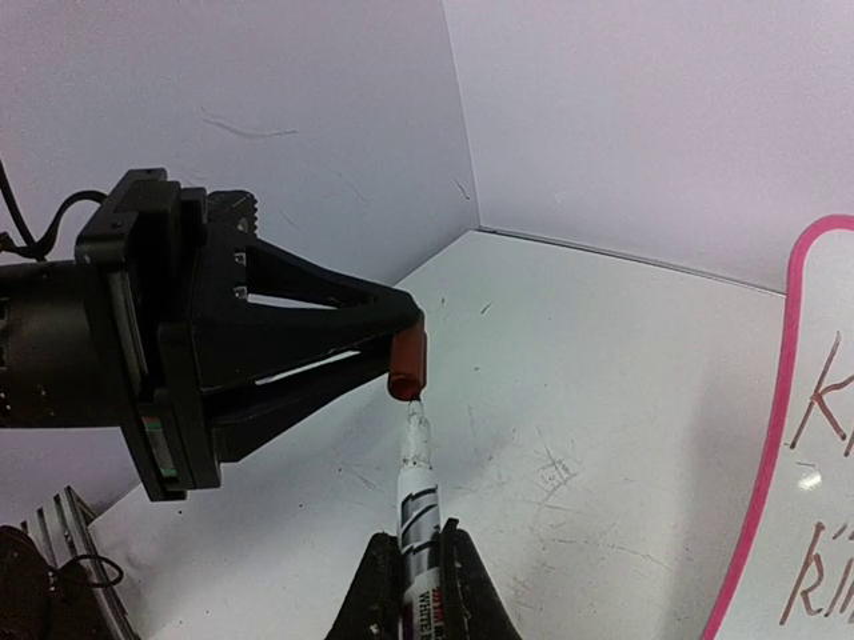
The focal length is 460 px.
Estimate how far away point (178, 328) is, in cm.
10.5
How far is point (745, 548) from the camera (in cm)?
13.5
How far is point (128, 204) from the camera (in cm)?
10.7
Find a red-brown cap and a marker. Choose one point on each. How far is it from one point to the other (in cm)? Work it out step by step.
Red-brown cap: pixel (407, 360), depth: about 15.3 cm
Marker: pixel (419, 514), depth: about 9.3 cm
Gap in the image plane: about 2.8 cm
Depth gap = 15.3 - 9.3 = 6.0 cm
Distance = sqrt(gap in the image plane^2 + depth gap^2) = sqrt(2.8^2 + 6.0^2) = 6.6 cm
